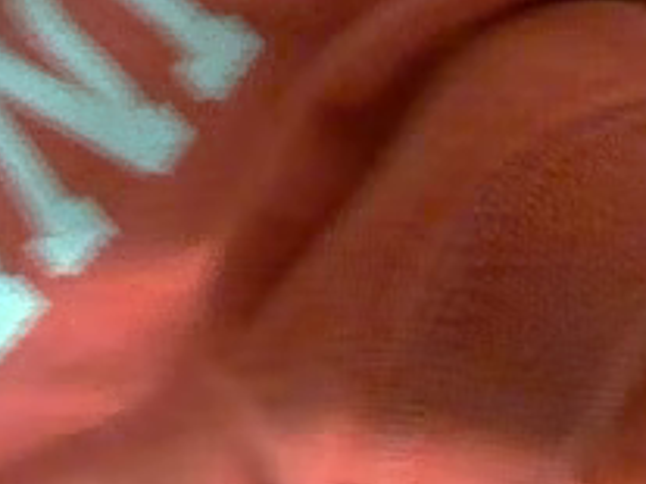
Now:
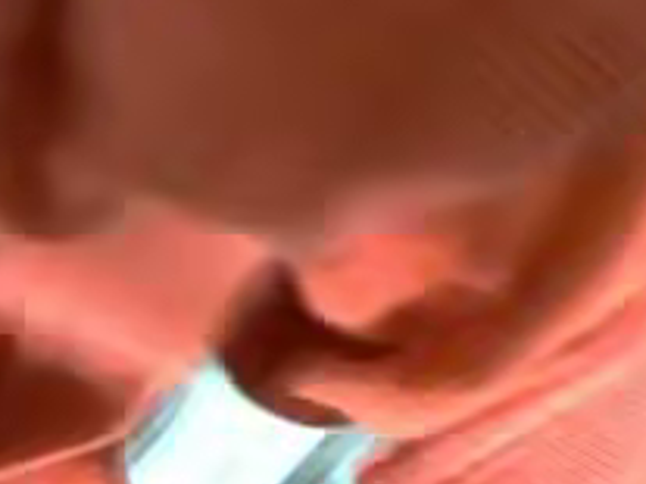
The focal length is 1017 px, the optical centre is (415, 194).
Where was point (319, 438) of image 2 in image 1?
out of view
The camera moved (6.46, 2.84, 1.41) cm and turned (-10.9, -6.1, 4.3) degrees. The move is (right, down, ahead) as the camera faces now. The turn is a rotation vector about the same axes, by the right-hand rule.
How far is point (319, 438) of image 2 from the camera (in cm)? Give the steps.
Same point in image 1: out of view, so can't triangulate
Depth by eye ~ 12.9 cm
